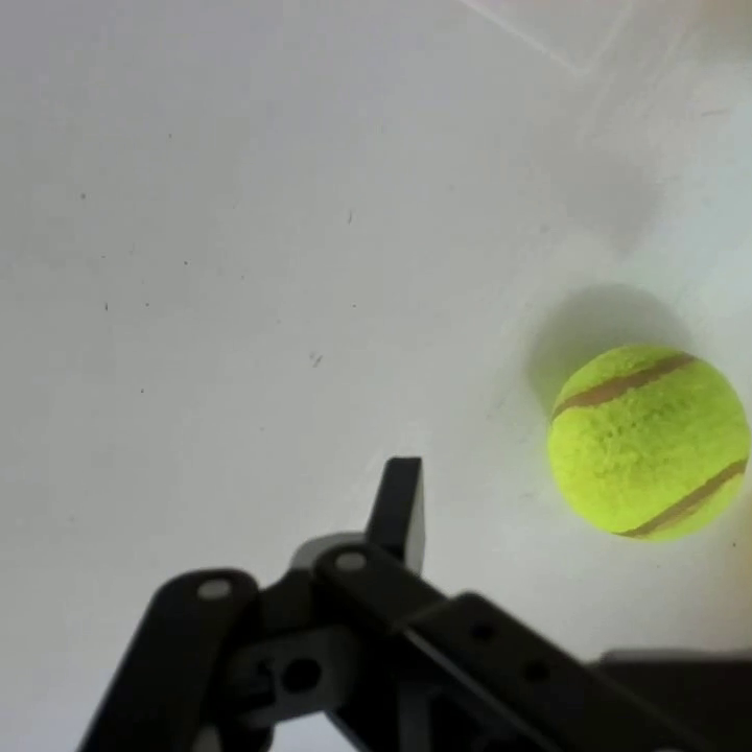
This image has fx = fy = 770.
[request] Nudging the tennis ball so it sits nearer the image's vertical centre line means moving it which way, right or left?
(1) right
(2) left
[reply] (2)
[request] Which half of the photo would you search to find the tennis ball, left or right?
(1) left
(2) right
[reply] (2)
